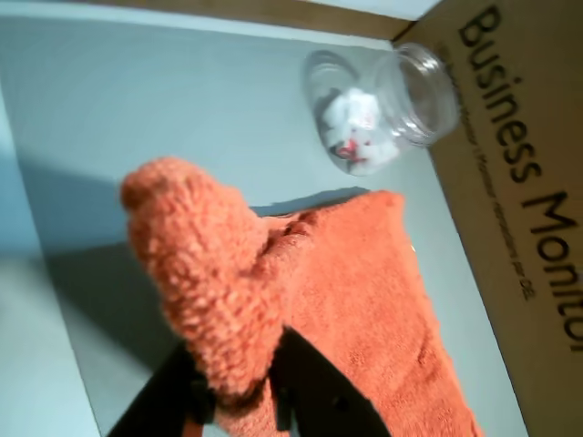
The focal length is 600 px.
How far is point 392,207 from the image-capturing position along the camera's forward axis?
0.992ft

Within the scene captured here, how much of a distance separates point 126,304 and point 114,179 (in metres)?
0.046

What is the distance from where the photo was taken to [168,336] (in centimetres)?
21.0

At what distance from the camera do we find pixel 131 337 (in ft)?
0.658

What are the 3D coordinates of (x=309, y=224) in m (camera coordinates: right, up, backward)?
(-0.001, -0.004, -0.254)

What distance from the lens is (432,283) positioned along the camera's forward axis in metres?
0.336

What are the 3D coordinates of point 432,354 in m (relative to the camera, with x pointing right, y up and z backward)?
(0.057, -0.066, -0.283)

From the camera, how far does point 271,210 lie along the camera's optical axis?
0.865 ft

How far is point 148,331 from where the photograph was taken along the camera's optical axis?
0.205 metres

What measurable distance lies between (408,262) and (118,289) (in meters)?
0.148

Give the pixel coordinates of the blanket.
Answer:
[209,273]

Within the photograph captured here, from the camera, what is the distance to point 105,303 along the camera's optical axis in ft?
0.650

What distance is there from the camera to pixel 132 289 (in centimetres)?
20.7
